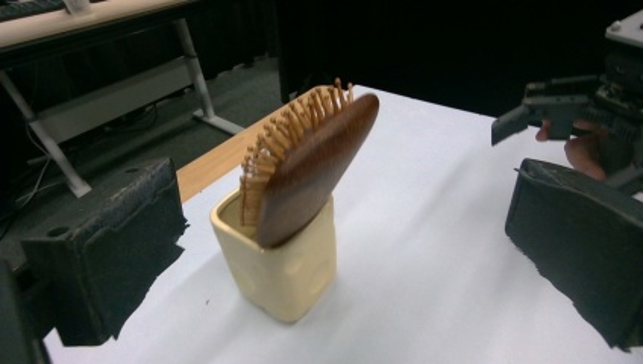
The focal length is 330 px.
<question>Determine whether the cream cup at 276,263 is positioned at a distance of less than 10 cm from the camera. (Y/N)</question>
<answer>N</answer>
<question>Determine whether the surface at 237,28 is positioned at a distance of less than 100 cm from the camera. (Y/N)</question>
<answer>N</answer>
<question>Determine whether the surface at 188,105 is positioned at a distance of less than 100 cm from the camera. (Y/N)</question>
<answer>N</answer>
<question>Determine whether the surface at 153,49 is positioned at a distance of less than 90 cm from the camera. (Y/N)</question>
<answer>N</answer>
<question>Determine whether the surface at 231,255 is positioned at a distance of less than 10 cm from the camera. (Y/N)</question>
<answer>N</answer>
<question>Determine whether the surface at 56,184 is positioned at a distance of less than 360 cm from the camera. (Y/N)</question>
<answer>Y</answer>
